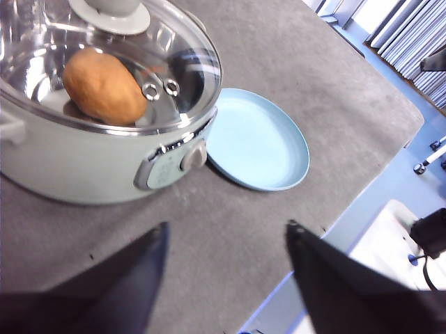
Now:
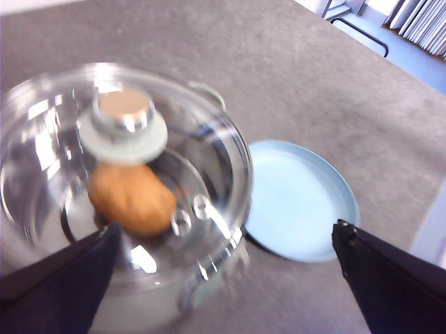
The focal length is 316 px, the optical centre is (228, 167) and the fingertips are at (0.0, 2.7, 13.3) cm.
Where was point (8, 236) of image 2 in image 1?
out of view
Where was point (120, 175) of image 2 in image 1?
[98, 61]
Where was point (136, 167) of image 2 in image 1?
[114, 59]
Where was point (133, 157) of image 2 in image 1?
[114, 30]
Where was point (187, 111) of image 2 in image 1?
[176, 36]
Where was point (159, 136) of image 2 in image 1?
[142, 21]
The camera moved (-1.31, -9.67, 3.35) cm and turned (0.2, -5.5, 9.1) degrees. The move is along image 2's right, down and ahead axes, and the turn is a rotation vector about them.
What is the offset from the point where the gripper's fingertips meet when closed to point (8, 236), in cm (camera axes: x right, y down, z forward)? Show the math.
Same point in image 1: out of view, so can't triangulate
Depth ≈ 22.8 cm
Right of the camera = (x − centre x) × depth ÷ focal length = (8 − 228) × 22.8 ÷ 316 = -15.9 cm
Down from the camera = (y − centre y) × depth ÷ focal length = (236 − 167) × 22.8 ÷ 316 = 5.0 cm
From the fingertips = (right, down, depth) − fingertips = (-15.9, 5.0, 22.8) − (0.0, 2.7, 13.3) = (-15.9, 2.3, 9.5) cm
Between the fingers? no
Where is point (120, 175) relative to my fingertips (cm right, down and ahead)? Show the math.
Same point in image 1: (98, 61)
Lens distortion: small
Corrected for the turn = (98, 61) rotated by (-0.2, 5.5, -9.1) degrees = (118, 85)
Parallax in y = 85 − 175 = -90 px
Pixels from centre = 85 − 167 = -82 px
Depth = (focal length × move down − pixels from centre × move ahead) ÷ parallax = (316 × (-9.67) − (-82) × 3.35) ÷ (-90) = (-3055.72 − (-274.7)) ÷ (-90) = -2781.02 ÷ (-90) = 30.9 cm
Right of the camera = (x − centre x) × depth ÷ focal length = (120 − 228) × 30.9 ÷ 316 = -10.6 cm
Down from the camera = (y − centre y) × depth ÷ focal length = (175 − 167) × 30.9 ÷ 316 = 0.8 cm
From the fingertips = (right, down, depth) − fingertips = (-10.6, 0.8, 30.9) − (0.0, 2.7, 13.3) = (-10.6, -1.9, 17.6) cm
Between the fingers? no
